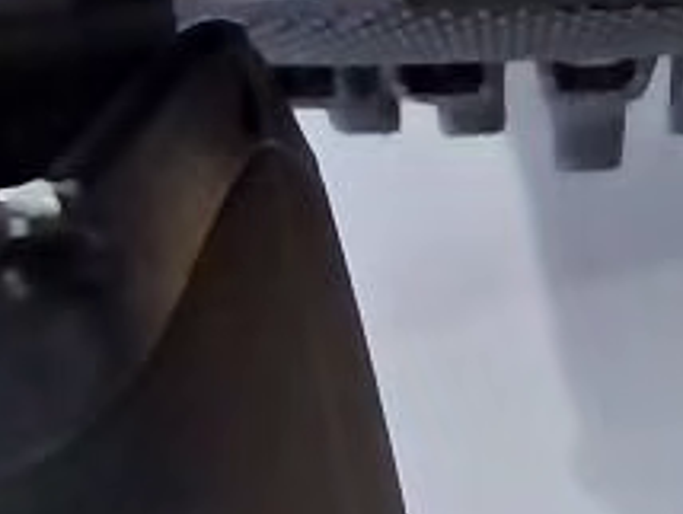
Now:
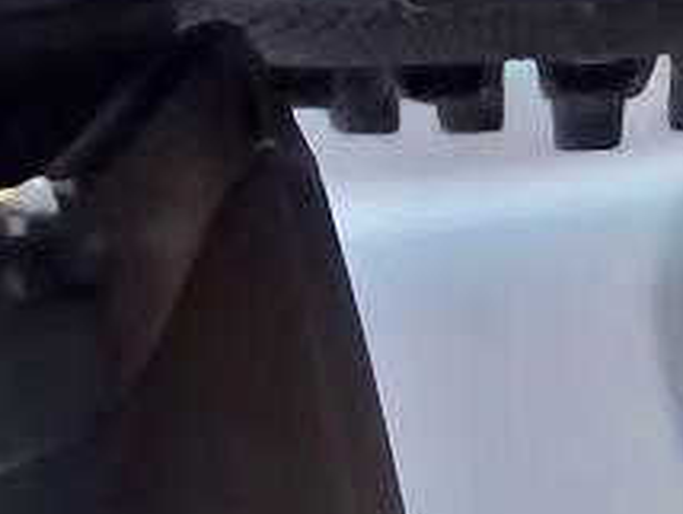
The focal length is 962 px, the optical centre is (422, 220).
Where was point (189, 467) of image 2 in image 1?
on the gripper
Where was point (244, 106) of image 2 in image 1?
on the gripper
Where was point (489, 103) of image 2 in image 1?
on the gripper
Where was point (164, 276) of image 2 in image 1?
on the gripper
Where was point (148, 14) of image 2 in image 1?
on the gripper
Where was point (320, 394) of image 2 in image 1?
on the gripper
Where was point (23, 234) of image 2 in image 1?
on the gripper
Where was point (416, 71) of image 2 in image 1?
on the gripper
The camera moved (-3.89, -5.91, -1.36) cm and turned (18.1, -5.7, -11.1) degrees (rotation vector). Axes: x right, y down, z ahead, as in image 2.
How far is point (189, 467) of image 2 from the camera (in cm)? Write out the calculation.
Same point in image 1: it moves with the camera, so can't triangulate
Depth by eye ≈ 6.2 cm
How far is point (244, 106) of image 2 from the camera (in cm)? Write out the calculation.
Same point in image 1: it moves with the camera, so can't triangulate
Depth by eye ≈ 7.6 cm
